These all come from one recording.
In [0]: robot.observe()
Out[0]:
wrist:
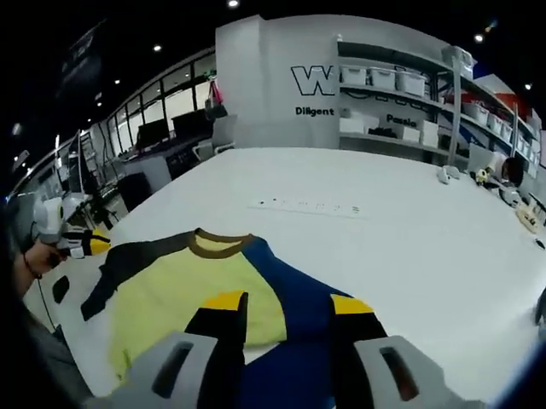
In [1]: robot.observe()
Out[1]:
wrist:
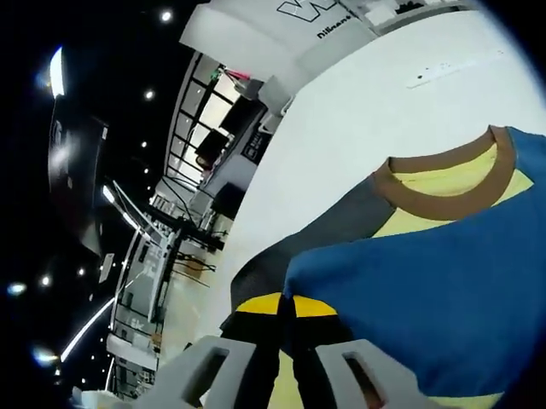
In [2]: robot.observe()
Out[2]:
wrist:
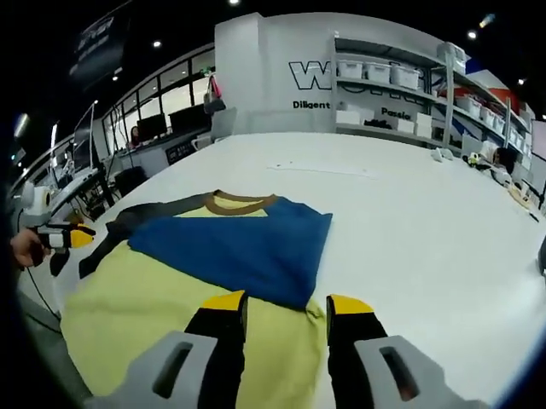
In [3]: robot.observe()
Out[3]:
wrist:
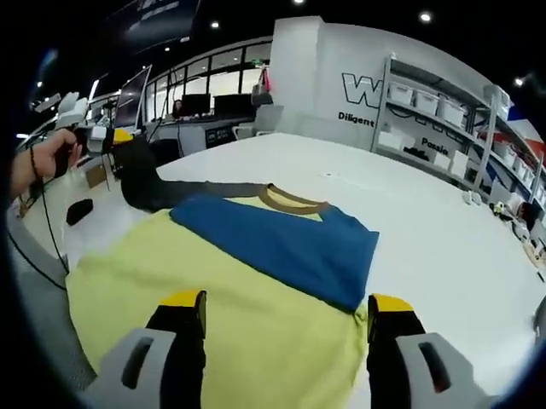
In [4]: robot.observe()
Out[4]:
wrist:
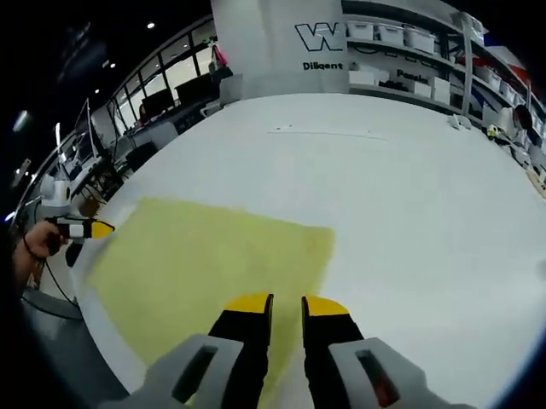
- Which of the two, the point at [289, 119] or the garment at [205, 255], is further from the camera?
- The point at [289, 119]
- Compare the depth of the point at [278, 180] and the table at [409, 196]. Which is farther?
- The point at [278, 180]
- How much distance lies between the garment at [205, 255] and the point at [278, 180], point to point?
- Approx. 15.2 cm
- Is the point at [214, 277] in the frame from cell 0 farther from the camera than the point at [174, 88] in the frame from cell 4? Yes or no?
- No
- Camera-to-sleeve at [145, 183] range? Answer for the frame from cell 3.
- Approx. 28.8 cm
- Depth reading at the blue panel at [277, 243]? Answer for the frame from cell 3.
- Approx. 23.6 cm
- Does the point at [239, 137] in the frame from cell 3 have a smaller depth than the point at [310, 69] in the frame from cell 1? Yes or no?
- No
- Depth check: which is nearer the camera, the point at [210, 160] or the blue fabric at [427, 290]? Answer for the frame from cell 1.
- The blue fabric at [427, 290]
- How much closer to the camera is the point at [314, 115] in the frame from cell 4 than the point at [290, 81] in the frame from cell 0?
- 148.8 cm
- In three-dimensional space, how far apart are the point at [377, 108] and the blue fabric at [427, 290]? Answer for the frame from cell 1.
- Approx. 25.2 cm
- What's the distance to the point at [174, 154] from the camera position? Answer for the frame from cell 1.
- Approx. 444.1 cm
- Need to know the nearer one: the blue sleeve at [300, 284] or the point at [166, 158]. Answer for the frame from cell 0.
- The blue sleeve at [300, 284]
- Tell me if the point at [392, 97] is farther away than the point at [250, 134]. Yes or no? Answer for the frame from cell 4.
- Yes
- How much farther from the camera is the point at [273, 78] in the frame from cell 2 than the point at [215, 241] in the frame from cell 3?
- 179.8 cm
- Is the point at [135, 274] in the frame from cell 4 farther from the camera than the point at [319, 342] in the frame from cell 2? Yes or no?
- Yes
